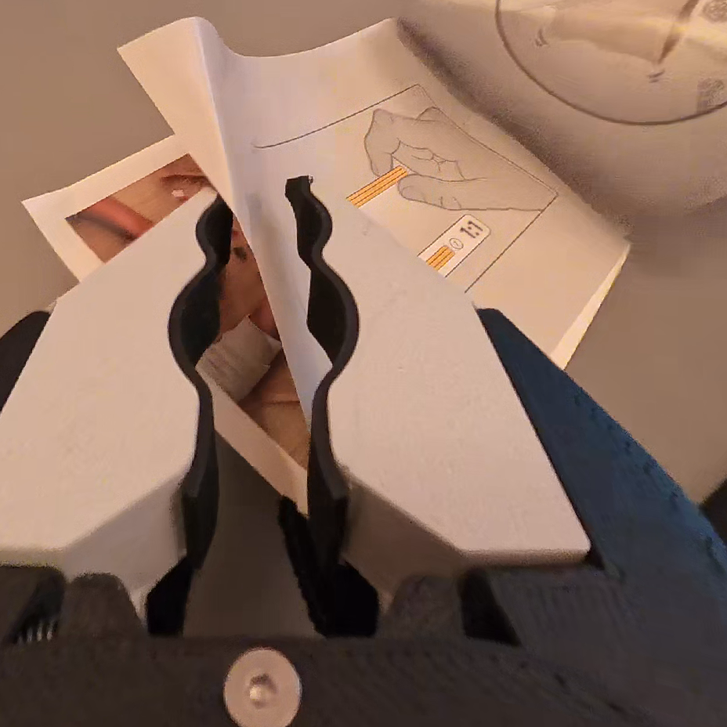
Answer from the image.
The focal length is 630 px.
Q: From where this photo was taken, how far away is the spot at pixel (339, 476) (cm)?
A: 7.4 centimetres
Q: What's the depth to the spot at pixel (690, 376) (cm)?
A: 26.9 centimetres
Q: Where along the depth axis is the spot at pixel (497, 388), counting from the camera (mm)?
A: 87 millimetres
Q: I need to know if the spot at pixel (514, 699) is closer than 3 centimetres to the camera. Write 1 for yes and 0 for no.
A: 0
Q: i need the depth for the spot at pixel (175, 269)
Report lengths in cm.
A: 9.9 centimetres
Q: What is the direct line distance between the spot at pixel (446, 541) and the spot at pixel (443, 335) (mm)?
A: 32 millimetres
